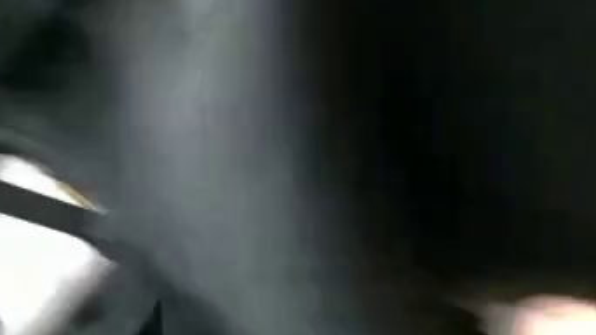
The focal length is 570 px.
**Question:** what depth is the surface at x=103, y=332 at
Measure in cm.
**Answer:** 7.9 centimetres

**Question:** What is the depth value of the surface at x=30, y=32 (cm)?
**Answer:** 12.7 centimetres

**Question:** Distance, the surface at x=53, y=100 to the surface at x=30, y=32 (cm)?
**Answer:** 1.7 centimetres

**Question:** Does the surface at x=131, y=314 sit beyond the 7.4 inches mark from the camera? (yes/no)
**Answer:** no

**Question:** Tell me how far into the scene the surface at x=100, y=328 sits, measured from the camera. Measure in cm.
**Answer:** 8.0 centimetres

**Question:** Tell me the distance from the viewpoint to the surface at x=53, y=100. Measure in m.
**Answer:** 0.127 metres

